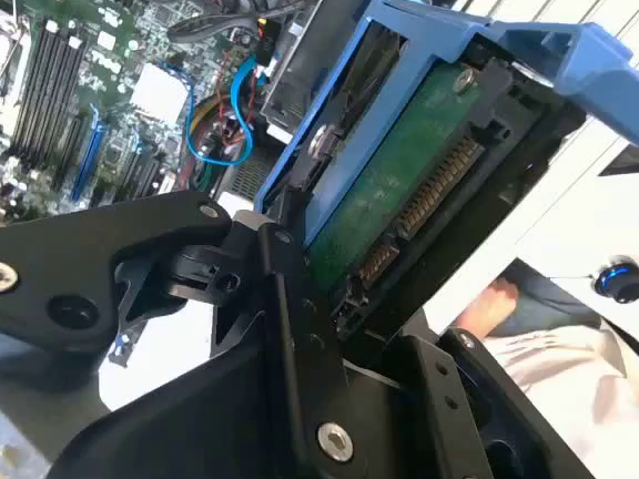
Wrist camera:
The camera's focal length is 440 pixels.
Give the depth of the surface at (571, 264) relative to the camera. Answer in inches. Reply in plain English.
From where the picture was taken, the surface at (571, 264) is about 25.7 in away.
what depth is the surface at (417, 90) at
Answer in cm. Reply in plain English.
The surface at (417, 90) appears at a camera distance of 11.2 cm.
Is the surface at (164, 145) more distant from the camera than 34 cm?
yes
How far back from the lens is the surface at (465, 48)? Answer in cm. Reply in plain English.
Relative to the camera, the surface at (465, 48) sits at a depth of 9.9 cm.
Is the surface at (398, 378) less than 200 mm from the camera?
yes
